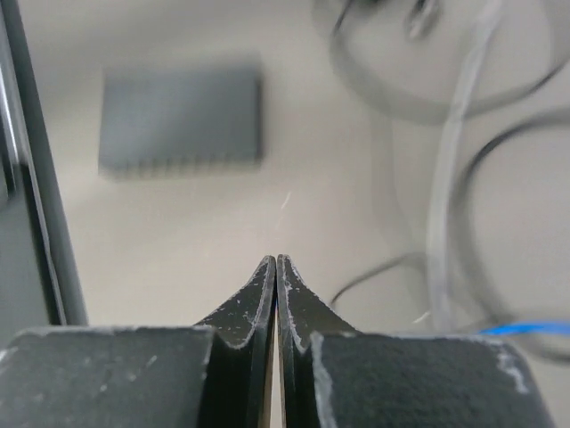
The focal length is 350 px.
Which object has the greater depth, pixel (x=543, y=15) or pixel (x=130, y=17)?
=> Pixel (x=130, y=17).
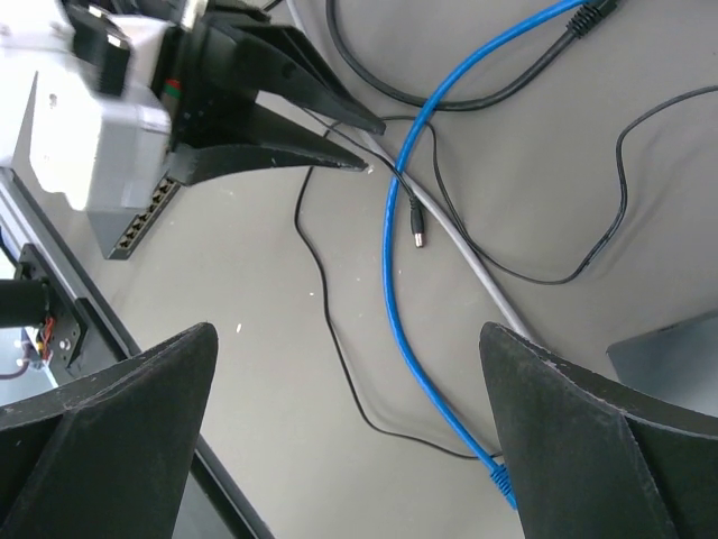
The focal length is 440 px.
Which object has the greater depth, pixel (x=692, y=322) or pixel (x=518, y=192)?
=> Pixel (x=518, y=192).
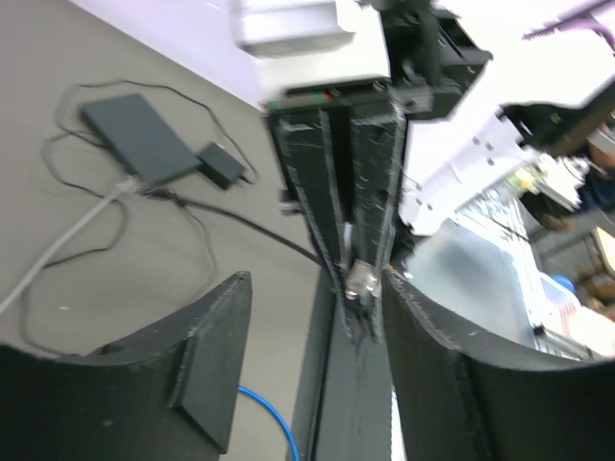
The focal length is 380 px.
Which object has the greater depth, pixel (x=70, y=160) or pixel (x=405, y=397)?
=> Pixel (x=70, y=160).
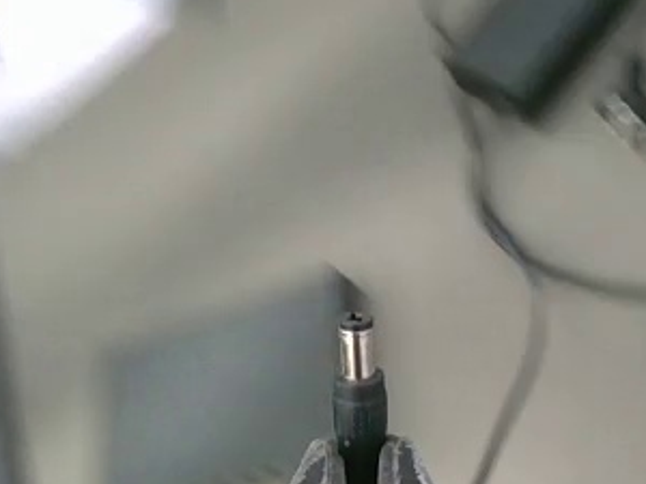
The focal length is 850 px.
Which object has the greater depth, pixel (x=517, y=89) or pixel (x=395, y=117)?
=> Pixel (x=395, y=117).
